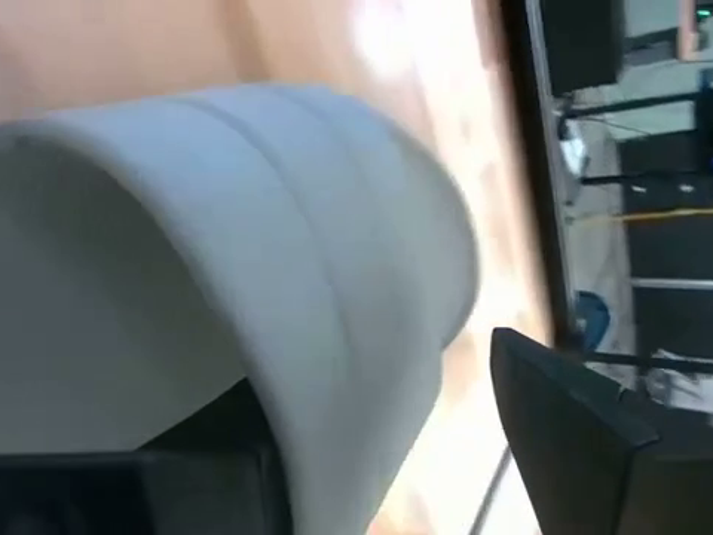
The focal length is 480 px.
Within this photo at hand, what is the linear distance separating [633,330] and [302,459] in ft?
15.467

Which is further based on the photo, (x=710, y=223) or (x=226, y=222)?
(x=710, y=223)

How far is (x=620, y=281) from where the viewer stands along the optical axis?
152.62 inches

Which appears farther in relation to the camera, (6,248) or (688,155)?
(688,155)

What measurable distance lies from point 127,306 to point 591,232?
3.796 metres

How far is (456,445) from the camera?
0.934 ft

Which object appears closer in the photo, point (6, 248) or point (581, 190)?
point (6, 248)

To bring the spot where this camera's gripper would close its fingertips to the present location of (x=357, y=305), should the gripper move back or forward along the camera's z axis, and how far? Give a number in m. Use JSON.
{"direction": "back", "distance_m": 0.026}

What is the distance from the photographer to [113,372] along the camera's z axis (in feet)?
0.388

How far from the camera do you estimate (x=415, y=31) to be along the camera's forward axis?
0.241 meters

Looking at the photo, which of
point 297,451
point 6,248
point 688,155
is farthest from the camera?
point 688,155

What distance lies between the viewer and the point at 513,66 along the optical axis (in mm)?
352

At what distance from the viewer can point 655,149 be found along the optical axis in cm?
305.5

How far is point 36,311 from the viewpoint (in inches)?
4.23

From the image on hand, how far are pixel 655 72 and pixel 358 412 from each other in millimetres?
3456

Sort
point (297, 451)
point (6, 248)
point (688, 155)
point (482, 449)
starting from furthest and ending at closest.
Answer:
point (688, 155), point (482, 449), point (6, 248), point (297, 451)

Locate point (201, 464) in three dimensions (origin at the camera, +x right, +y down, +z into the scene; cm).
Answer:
(-1.3, 1.7, 4.2)

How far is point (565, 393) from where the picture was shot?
7.4cm

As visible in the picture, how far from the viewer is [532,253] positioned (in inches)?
15.30

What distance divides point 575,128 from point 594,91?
10.38 inches

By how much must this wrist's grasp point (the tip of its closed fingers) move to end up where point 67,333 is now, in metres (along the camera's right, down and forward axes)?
(-0.080, -0.003, 0.003)

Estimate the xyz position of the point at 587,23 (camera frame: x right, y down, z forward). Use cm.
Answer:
(106.4, -112.4, 216.2)

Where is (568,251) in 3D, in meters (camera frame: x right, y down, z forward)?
(0.183, -0.014, 0.409)

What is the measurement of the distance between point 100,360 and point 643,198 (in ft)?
12.309

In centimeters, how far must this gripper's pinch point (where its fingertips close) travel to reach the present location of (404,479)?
15.5

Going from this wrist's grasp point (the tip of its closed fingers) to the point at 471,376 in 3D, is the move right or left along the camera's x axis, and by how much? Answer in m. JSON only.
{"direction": "right", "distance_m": 0.057}

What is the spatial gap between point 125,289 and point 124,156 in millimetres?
58
